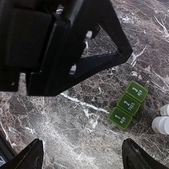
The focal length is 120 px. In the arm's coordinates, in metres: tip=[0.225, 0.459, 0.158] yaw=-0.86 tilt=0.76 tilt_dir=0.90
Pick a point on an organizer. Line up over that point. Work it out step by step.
Organizer: pixel (128, 104)
Spot straight below the gripper: (95, 131)
Gap right in the image ≈ 0.062 m
Gap up in the image ≈ 0.049 m
Image right, in the arm's axes = (cos(yaw), sin(yaw)) = (cos(-0.86), sin(-0.86)) = (0.652, -0.758)
Image up, in the arm's axes = (-sin(yaw), cos(yaw)) = (0.758, 0.652)
Move = gap right × image right + gap up × image up = 0.062 × (0.652, -0.758) + 0.049 × (0.758, 0.652) = (0.078, -0.015) m
Target = tip + move = (0.225, 0.459) + (0.078, -0.015) = (0.303, 0.444) m
Length of the move = √(0.078² + (-0.015)²) = 0.079 m
Lined up to begin with (within 0.02 m)? 0.079 ≥ 0.02, so no
